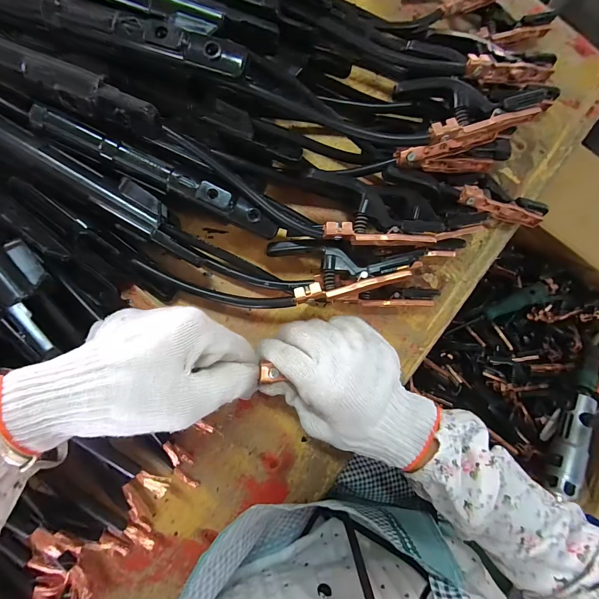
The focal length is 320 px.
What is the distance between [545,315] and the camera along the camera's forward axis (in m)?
0.533

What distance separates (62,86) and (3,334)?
171 millimetres

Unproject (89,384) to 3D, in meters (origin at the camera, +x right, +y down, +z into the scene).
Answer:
(-0.105, 0.043, 0.159)

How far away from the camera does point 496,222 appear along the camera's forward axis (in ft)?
1.077

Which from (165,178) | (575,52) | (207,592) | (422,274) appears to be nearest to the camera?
(207,592)

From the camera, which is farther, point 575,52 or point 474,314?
point 474,314

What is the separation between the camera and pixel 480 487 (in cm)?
22.8

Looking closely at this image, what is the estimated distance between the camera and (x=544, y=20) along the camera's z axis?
33.8 centimetres

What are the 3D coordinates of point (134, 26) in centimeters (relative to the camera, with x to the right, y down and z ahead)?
(-11.2, -18.5, 21.5)

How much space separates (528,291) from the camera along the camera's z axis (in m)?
0.495

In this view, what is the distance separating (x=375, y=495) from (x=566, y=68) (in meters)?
0.511

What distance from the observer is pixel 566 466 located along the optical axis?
42.5 centimetres

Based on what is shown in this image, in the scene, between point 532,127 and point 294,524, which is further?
point 532,127

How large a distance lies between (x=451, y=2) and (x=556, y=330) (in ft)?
1.602

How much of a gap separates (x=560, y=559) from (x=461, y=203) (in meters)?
0.284

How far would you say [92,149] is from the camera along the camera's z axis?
237mm

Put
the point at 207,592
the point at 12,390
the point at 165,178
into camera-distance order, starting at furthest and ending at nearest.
1. the point at 165,178
2. the point at 207,592
3. the point at 12,390

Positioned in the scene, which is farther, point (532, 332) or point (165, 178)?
point (532, 332)

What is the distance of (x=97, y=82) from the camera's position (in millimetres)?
213

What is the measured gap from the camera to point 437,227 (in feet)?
0.842

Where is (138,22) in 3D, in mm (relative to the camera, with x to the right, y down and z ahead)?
(-109, -187, 213)

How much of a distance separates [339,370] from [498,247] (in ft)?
0.770

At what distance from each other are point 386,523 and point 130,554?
0.689 feet
